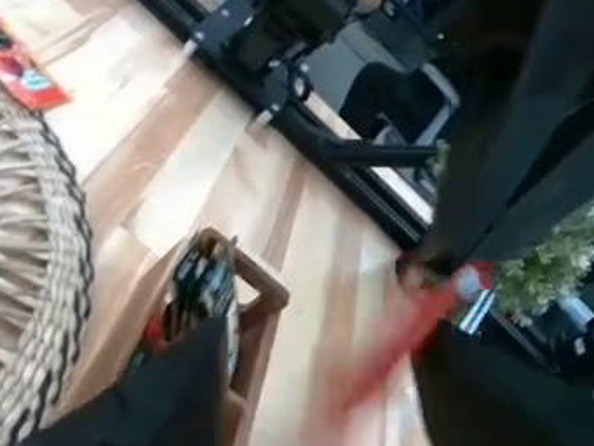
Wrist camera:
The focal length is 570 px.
- I'd like the distance from the camera to the spot at (561, 344). Answer in a sentence.
- That's 0.831 m.
- What's the distance to the spot at (462, 211) from the camera position? Tell me briefly.
- Approximately 0.122 m.
- How distant is the spot at (530, 171) from the spot at (462, 211)? Tell me briefly.
- ~0.018 m
- Distance from the spot at (119, 206) to the spot at (161, 72)? Tell me briefly.
- Around 0.203 m, point to point.
